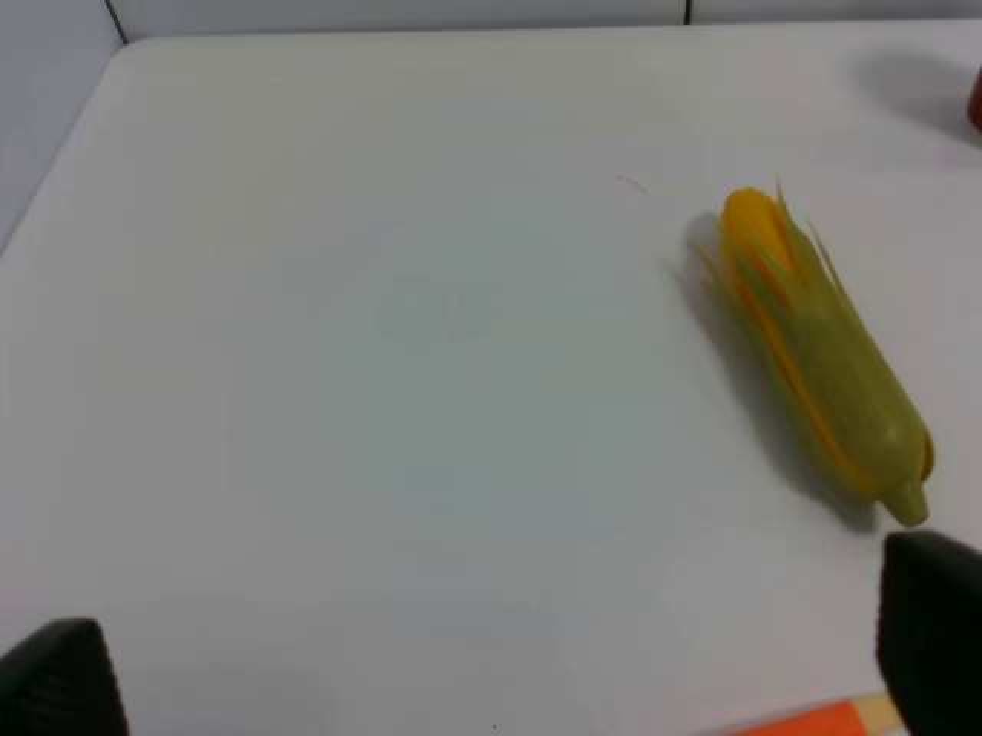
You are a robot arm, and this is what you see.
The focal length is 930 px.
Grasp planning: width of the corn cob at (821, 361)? approx. 4.8cm
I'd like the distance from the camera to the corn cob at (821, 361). approx. 41.5cm
